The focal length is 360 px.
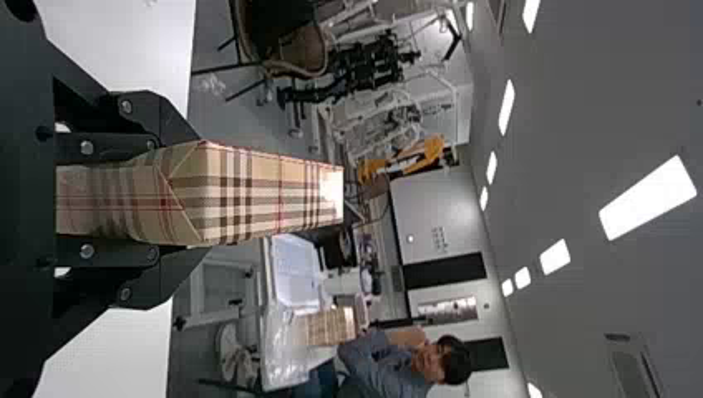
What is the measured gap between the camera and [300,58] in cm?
226.6

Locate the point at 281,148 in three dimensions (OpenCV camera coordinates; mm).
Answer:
(-695, -447, 3290)

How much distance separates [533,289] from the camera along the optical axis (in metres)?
6.211

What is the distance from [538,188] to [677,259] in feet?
8.890

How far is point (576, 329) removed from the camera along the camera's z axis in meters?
4.545

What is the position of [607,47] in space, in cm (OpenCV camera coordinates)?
(189.7, -113.8, 270.3)

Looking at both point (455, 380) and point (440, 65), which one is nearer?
point (455, 380)

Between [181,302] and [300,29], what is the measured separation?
5.598 feet

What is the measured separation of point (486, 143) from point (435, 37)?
8.362 ft

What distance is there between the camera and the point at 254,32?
202.4 centimetres

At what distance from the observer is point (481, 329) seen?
8.992 metres

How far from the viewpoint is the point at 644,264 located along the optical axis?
2784mm

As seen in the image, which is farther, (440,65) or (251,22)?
(440,65)

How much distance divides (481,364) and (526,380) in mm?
1014

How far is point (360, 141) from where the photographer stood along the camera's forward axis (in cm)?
553.7

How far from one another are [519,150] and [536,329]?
3.317 metres

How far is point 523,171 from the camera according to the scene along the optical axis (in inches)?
216.73

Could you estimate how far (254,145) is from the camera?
2796 mm

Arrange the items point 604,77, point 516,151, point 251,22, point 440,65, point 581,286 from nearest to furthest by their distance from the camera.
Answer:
point 251,22, point 604,77, point 440,65, point 581,286, point 516,151

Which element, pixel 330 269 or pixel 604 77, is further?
pixel 604 77

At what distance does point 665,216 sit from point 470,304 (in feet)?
24.180

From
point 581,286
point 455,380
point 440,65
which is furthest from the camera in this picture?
point 581,286

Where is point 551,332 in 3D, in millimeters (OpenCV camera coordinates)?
(3064, 2137, 5643)
